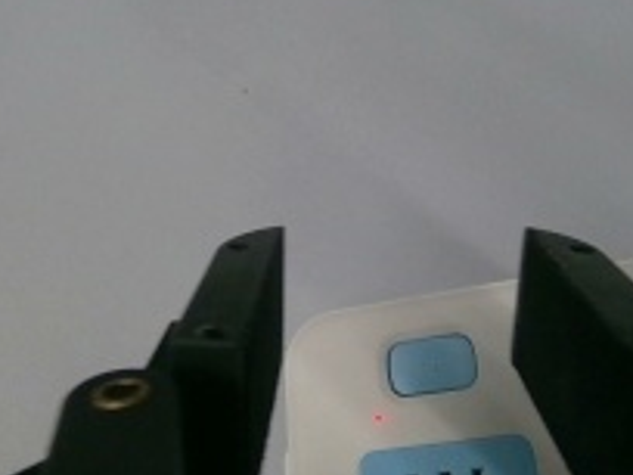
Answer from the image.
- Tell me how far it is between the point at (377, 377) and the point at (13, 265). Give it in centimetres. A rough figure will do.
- Just about 14 centimetres.
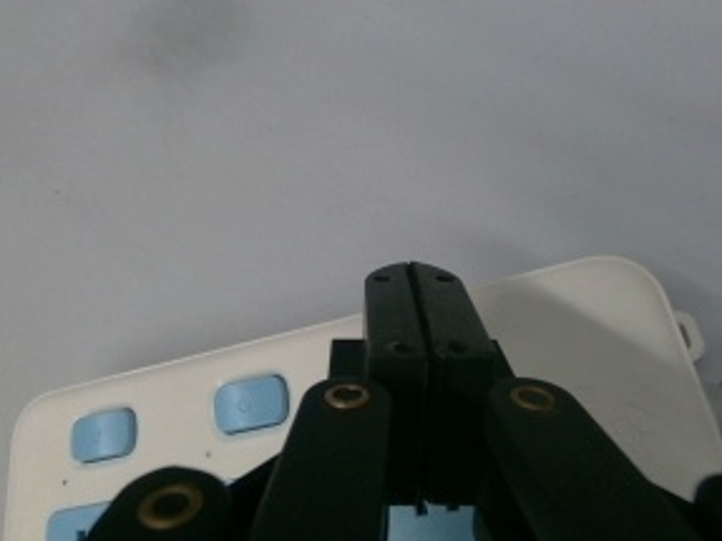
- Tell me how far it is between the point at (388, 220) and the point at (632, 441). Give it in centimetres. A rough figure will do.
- Just about 9 centimetres.
